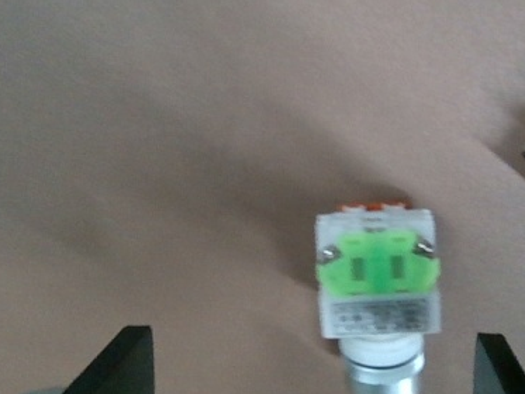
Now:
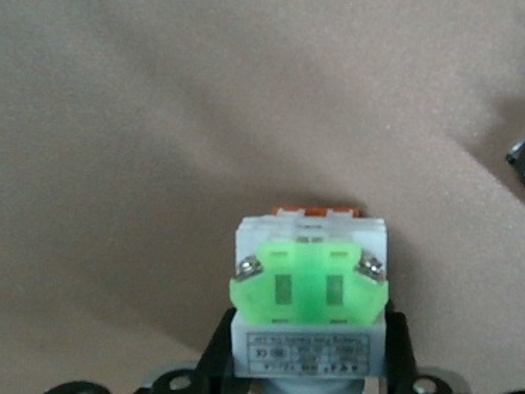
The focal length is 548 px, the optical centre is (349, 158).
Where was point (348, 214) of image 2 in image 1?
[400, 207]
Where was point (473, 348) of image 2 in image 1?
[500, 308]
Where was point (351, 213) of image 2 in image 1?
[401, 206]
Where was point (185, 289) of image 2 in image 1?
[266, 268]
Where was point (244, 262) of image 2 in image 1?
[324, 250]
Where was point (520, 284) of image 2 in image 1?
out of view
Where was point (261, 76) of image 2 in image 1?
[322, 97]
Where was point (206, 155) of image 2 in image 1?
[280, 161]
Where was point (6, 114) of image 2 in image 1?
[122, 135]
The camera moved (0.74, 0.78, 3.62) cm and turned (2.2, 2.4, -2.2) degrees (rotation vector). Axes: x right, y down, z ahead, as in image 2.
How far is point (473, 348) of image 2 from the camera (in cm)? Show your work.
Same point in image 1: (500, 308)
Lens distortion: small
Corrected for the turn = (500, 308) rotated by (-2.2, -2.4, 2.2) degrees = (471, 334)
Shift in y = 334 - 348 = -14 px
Pixels from centre = 334 - 158 = 176 px
Depth = (focal length * move down - pixels from centre * move ahead) / shift = (548 * 0.78 - 176 * 3.62) / (-14) = (427.44 - 637.12) / (-14) = -209.68 / (-14) = 15.0 cm
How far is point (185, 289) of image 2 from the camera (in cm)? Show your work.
Same point in image 1: (266, 268)
Lens distortion: small
Corrected for the turn = (266, 268) rotated by (-2.2, -2.4, 2.2) degrees = (237, 287)
Shift in x = 237 - 185 = 52 px
Pixels from centre = 237 - 349 = -112 px
Depth = (focal length * move right - pixels from centre * move ahead) / shift = (548 * 0.74 - (-112) * 3.62) / 52 = (405.52 - (-405.44)) / 52 = 810.96 / 52 = 15.6 cm
